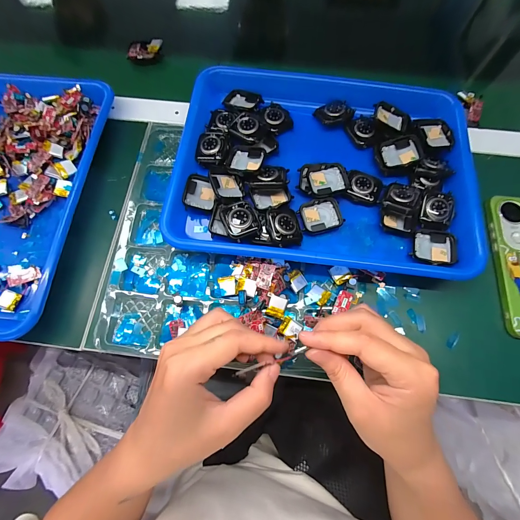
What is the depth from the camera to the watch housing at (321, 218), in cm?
30.4
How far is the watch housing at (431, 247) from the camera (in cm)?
29.3
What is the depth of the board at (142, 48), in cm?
39.7
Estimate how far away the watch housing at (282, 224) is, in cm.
29.4
